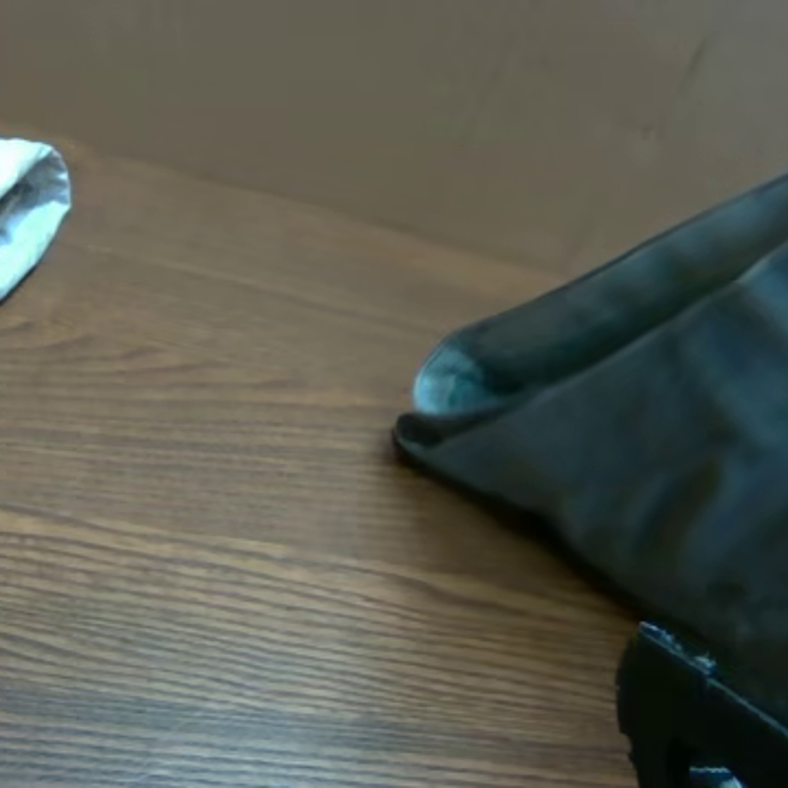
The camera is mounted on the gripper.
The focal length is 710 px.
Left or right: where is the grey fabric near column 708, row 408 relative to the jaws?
right
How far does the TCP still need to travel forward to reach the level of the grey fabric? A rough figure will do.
6 in
